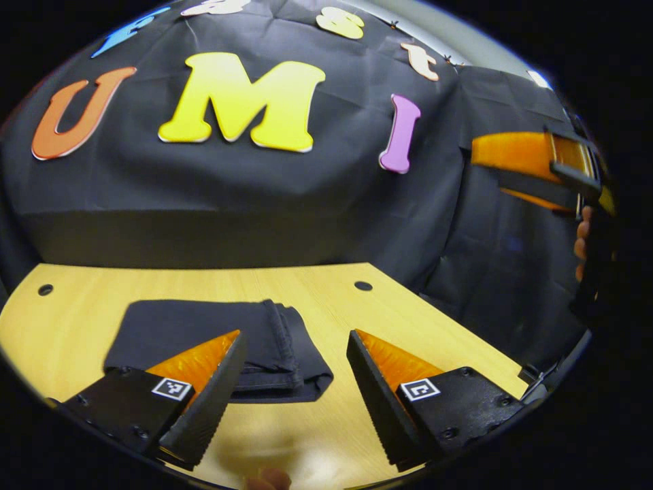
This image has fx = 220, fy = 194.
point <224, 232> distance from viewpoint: 45.2cm
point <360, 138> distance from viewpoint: 49.0cm
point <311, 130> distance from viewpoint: 43.6cm
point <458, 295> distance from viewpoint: 76.6cm
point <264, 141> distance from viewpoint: 40.2cm
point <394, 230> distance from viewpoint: 69.6cm
